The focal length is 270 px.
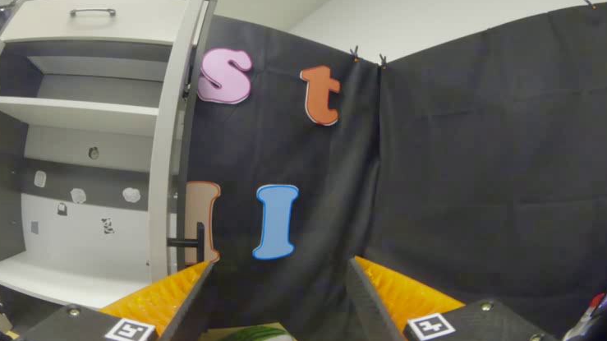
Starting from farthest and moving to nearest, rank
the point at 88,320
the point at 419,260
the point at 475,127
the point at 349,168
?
the point at 349,168 > the point at 419,260 > the point at 475,127 > the point at 88,320

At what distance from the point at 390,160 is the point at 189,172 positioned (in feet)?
2.558

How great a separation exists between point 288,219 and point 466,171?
65.8 centimetres

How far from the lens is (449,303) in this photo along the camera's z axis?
3.58 inches

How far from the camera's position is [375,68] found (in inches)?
46.04

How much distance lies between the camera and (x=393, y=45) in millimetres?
1256

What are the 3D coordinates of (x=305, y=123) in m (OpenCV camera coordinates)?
(0.011, -0.198, 0.969)

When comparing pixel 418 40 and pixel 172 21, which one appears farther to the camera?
pixel 418 40

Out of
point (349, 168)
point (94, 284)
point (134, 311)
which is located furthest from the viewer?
point (349, 168)

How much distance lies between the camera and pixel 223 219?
83.5cm

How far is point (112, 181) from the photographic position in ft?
2.000

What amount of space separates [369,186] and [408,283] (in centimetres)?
99.5

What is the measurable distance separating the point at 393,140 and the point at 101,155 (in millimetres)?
1068

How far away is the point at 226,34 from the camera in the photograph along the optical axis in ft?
2.746

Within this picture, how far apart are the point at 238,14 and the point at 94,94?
6.707ft

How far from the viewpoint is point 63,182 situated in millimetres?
525

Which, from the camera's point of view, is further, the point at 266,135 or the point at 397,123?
the point at 397,123

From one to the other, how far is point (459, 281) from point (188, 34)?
0.996 meters

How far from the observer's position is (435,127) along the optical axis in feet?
2.936

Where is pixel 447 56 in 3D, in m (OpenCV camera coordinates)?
(0.591, -0.500, 0.855)

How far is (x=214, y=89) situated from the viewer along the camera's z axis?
0.808 metres

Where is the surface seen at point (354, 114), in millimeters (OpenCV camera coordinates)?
(219, -264, 1076)
